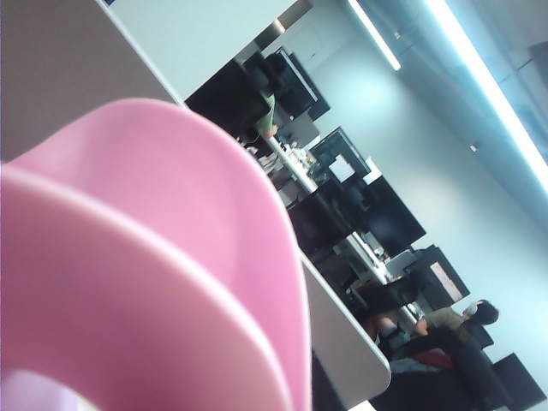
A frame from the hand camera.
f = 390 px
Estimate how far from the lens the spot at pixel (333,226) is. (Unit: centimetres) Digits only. 316
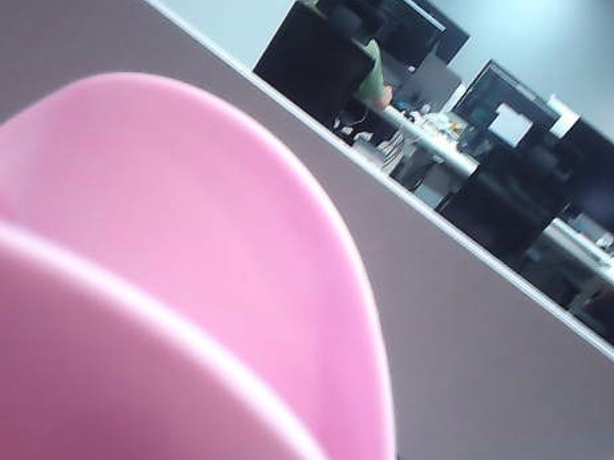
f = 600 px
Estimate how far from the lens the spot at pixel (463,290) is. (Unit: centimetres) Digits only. 51
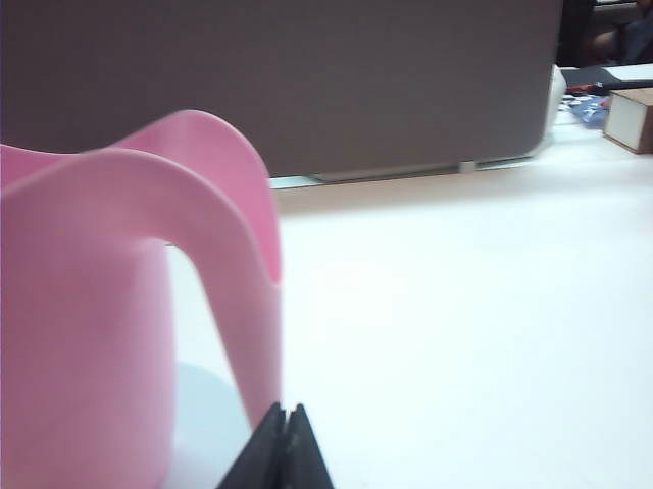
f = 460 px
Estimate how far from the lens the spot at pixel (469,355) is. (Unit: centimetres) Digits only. 35
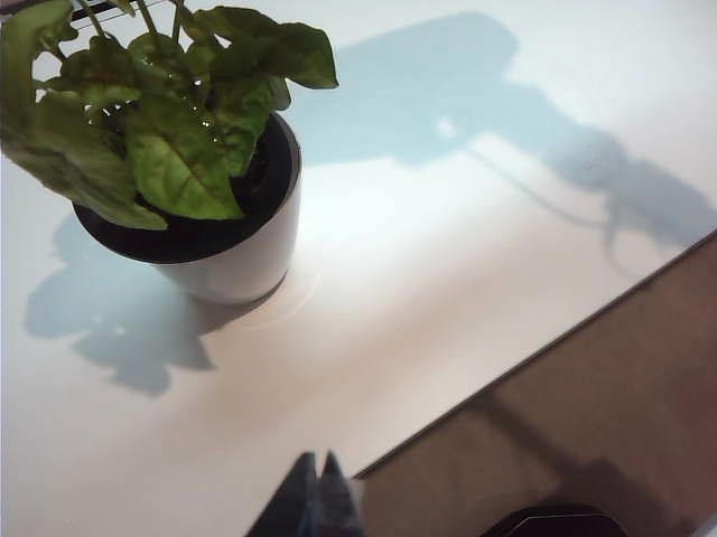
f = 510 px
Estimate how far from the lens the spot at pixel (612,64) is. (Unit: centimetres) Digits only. 57
